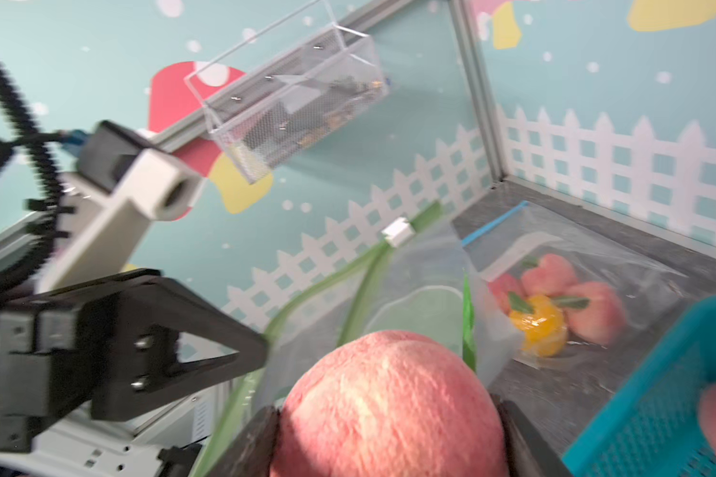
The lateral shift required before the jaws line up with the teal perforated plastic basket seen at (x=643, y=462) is 24.4 centimeters to the right.
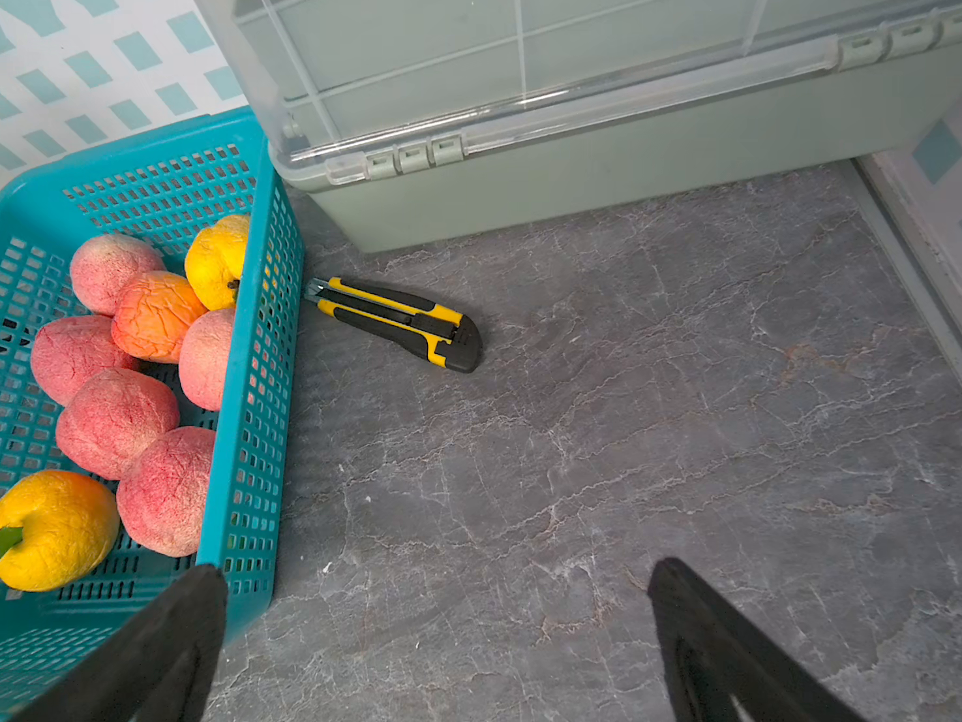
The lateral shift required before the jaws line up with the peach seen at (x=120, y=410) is 21.7 centimeters to the left.
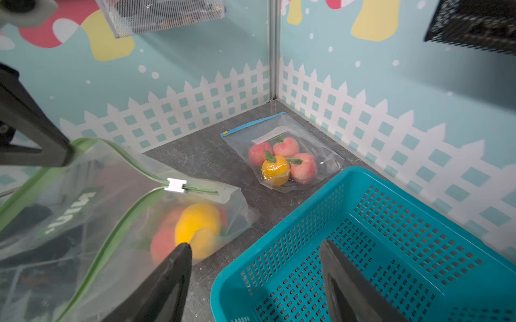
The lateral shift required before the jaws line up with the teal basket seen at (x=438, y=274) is 31.4 centimeters to the right.
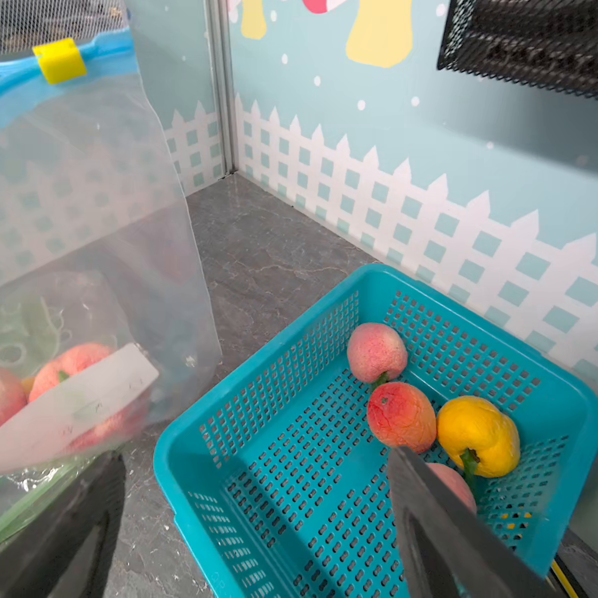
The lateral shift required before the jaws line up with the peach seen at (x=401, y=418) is 15.5 centimeters to the right.
